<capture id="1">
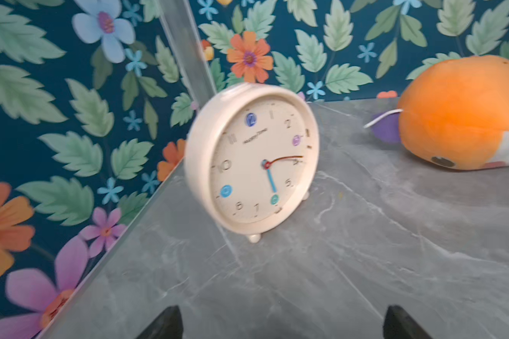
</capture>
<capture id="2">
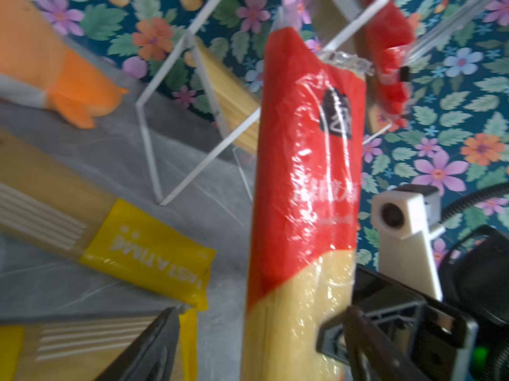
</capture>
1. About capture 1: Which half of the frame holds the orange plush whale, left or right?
right
